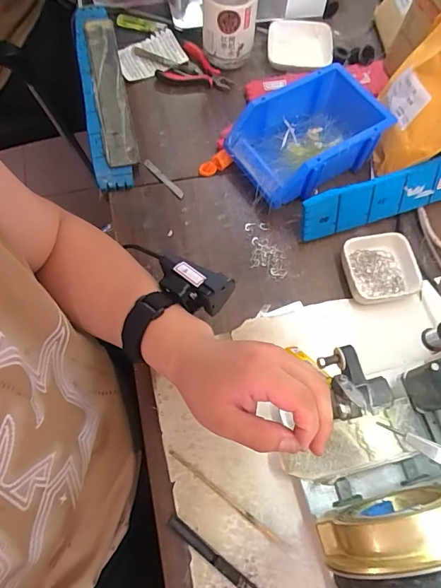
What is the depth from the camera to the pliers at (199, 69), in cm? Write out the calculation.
Edge pixels: (182, 44), (232, 86)
Real span parallel to the image plane ~ 9.9 cm
Span in pixels = sqrt((232 - 182)**2 + (86 - 44)**2) = 65 px
Focal length ~ 430 px
Depth = focal length * real span / span in pixels = 430 * 9.9 / 65 = 65.5 cm
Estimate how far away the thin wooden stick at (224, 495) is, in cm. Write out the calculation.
Edge pixels: (169, 450), (280, 544)
Real span parallel to the image plane ~ 14.9 cm
Span in pixels = sqrt((280 - 169)**2 + (544 - 450)**2) = 145 px
Depth = focal length * real span / span in pixels = 430 * 14.9 / 145 = 44.2 cm
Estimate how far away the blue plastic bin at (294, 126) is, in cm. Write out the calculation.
Edge pixels: (241, 170), (374, 97)
Real span parallel to the image plane ~ 20.0 cm
Span in pixels = sqrt((374 - 241)**2 + (170 - 97)**2) = 152 px
Depth = focal length * real span / span in pixels = 430 * 20.0 / 152 = 56.6 cm
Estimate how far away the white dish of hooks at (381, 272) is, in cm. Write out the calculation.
Edge pixels: (342, 268), (419, 268)
Real span parallel to the image plane ~ 9.4 cm
Span in pixels = 419 - 342 = 77 px
Depth = focal length * real span / span in pixels = 430 * 9.4 / 77 = 52.5 cm
